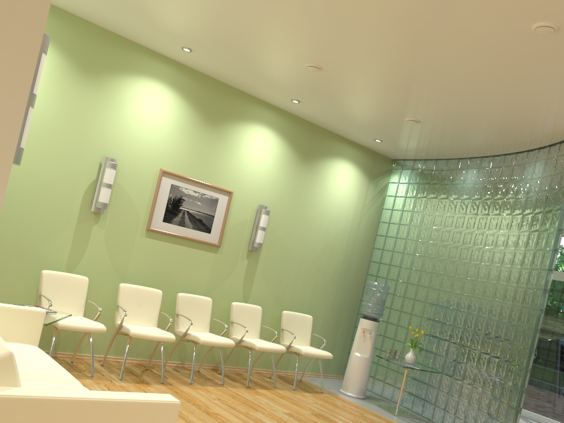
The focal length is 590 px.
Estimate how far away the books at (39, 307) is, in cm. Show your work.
Endpoints: (15, 304), (55, 313)
True size ≈ 34.4 cm
Size in the image = √((55 - 15)² + (313 - 304)²) = 41 px
Depth = focal length · true size / size in the image = 590 · 34.4 / 41 = 495.0 cm
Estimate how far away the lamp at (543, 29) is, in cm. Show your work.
Endpoints: (532, 28), (558, 28)
True size ≈ 17.2 cm
Size in the image = 558 - 532 = 26 px
Depth = focal length · true size / size in the image = 590 · 17.2 / 26 = 390.3 cm
